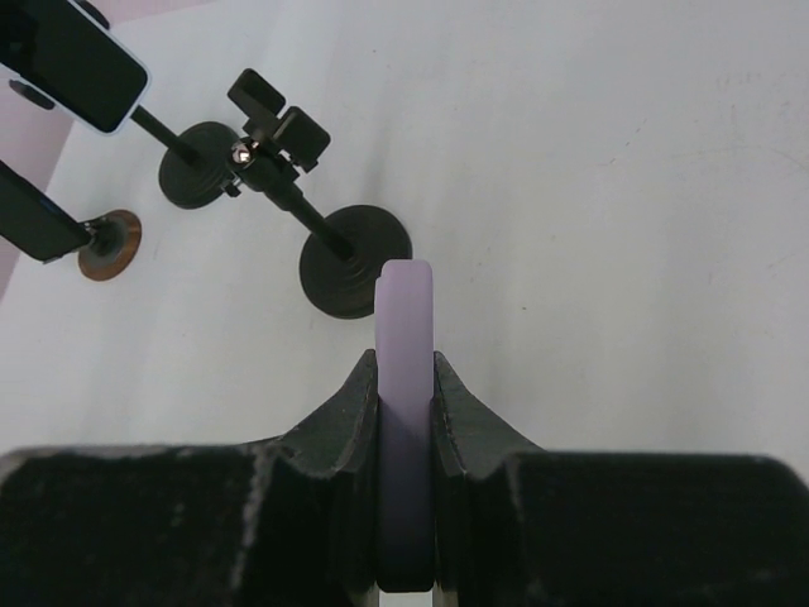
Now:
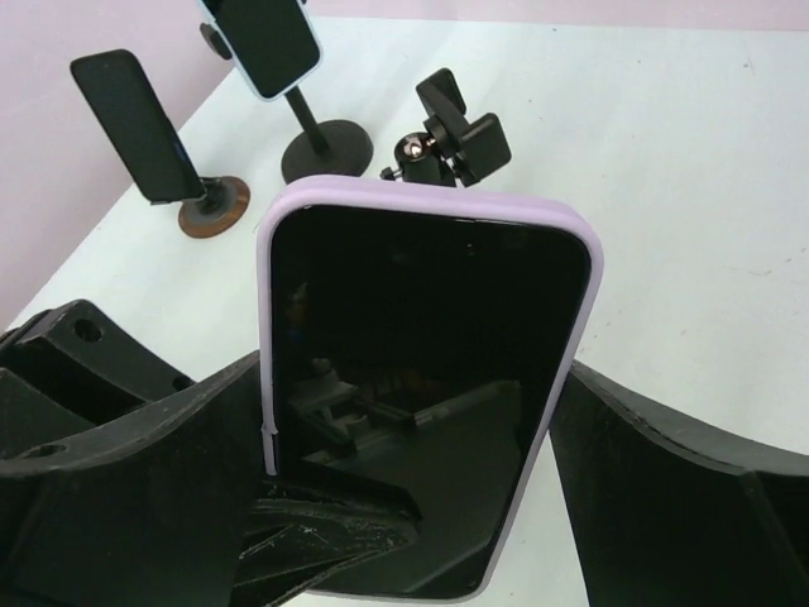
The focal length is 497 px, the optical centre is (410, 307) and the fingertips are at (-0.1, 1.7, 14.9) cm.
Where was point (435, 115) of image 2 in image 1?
[249, 119]
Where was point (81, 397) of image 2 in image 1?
out of view
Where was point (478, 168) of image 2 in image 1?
[305, 157]
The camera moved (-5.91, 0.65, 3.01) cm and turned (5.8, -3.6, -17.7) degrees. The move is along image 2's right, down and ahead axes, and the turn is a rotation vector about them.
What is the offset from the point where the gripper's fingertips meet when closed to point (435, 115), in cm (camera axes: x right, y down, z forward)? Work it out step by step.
Same point in image 1: (249, 119)
Lens distortion: small
With the camera's turn undone = (249, 119) rotated by (-5.8, 3.6, 17.7) degrees = (341, 143)
Shift in x = 341 - 435 = -94 px
Pixels from centre = 341 - 410 = -69 px
Depth = (focal length * move right - pixels from centre * move ahead) / shift = (497 * (-5.91) - (-69) * 3.01) / (-94) = (-2937.27 - (-207.69)) / (-94) = -2729.58 / (-94) = 29.0 cm
Right of the camera = (x - centre x) * depth / focal length = (435 - 410) * 29.0 / 497 = 1.5 cm
Down from the camera = (y - centre y) * depth / focal length = (115 - 307) * 29.0 / 497 = -11.2 cm
Offset = (right, down, depth) - fingertips = (1.5, -11.2, 29.0) - (-0.1, 1.7, 14.9) = (1.6, -12.9, 14.1) cm
Between the fingers? no
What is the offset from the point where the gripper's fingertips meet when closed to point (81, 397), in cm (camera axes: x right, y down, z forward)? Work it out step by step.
Same point in image 1: out of view, so can't triangulate
Estimated depth: about 14.3 cm
Right of the camera = (x - centre x) * depth / focal length = (81 - 410) * 14.3 / 497 = -9.5 cm
Down from the camera = (y - centre y) * depth / focal length = (397 - 307) * 14.3 / 497 = 2.6 cm
Offset = (right, down, depth) - fingertips = (-9.5, 2.6, 14.3) - (-0.1, 1.7, 14.9) = (-9.4, 0.9, -0.6) cm
Between the fingers? no
